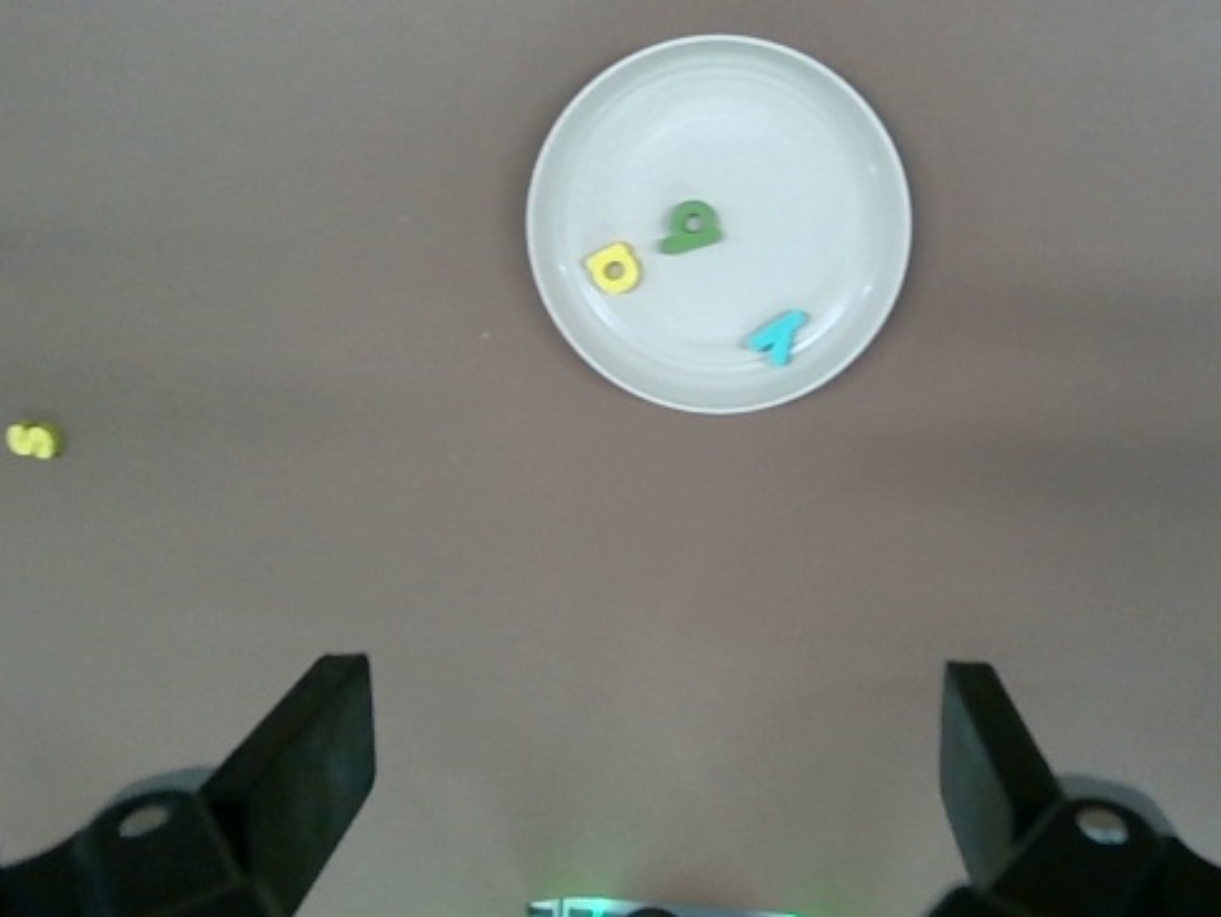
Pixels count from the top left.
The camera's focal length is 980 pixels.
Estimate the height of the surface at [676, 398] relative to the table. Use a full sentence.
Measured up from the table, the surface at [676, 398] is at 0.6 in.
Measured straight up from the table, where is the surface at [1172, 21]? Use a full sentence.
Measured up from the table, the surface at [1172, 21] is at 0.0 in.
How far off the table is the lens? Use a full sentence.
The camera is 20.5 in above the table.
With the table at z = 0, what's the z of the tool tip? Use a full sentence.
To bring its tips level with the table, the hand must descend 15.0 in.
